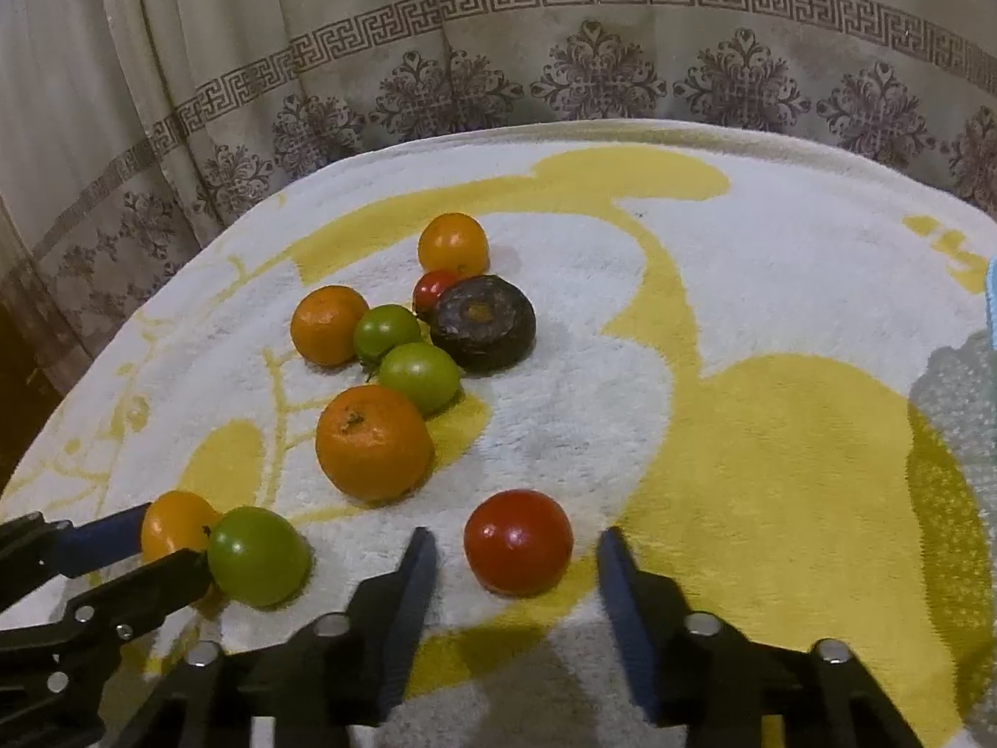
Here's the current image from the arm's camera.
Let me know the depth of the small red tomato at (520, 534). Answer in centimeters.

11.4 centimeters

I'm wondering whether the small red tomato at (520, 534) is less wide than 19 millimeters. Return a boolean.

False

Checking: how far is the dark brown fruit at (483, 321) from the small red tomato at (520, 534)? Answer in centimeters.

9.1 centimeters

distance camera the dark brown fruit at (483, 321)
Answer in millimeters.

173 millimeters

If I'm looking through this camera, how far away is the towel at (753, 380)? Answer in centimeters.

15.5 centimeters

